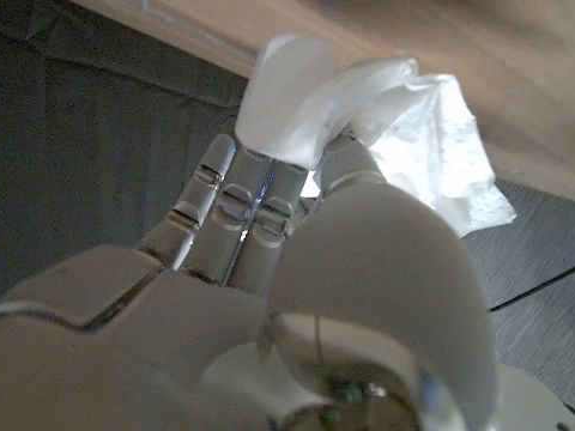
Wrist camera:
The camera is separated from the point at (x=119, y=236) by 64 cm.
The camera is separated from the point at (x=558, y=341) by 138 cm.
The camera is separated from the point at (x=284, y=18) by 20 cm.
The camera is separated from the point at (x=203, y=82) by 57 cm.
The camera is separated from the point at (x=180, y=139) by 60 cm.
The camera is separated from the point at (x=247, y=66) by 46 cm.
